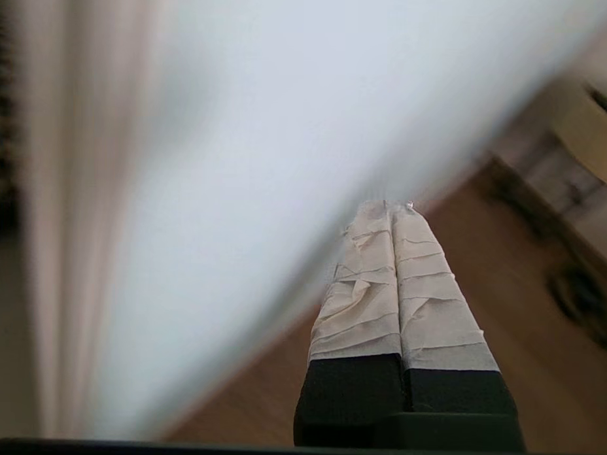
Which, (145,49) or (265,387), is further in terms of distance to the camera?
(265,387)

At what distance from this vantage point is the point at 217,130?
0.698 feet

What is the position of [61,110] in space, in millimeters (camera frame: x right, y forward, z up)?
(-77, 146, 38)

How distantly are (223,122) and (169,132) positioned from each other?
0.104ft

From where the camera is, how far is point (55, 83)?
13.7 centimetres

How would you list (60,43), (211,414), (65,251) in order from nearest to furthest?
1. (60,43)
2. (65,251)
3. (211,414)

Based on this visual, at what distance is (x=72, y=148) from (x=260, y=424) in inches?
34.70

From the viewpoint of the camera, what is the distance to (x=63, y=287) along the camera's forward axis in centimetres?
21.6

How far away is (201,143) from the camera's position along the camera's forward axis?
21.1cm

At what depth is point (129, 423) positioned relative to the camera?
19.91 inches

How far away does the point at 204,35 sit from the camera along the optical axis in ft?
0.537

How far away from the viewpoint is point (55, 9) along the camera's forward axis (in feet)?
0.398

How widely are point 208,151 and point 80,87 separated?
8.2 cm

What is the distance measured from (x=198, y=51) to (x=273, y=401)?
0.924 m

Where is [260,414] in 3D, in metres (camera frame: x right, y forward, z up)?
(-0.092, 0.936, -0.408)

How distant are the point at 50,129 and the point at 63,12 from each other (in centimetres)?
4.0

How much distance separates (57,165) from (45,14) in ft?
0.184

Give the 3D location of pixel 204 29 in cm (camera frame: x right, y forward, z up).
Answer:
(-3.6, 16.2, 7.3)

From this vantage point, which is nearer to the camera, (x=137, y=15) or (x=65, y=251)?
(x=137, y=15)

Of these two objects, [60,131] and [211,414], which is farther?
[211,414]

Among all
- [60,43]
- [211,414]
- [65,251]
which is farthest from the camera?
[211,414]

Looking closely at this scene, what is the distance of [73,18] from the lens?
0.126 m

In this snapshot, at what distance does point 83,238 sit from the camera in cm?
20.0
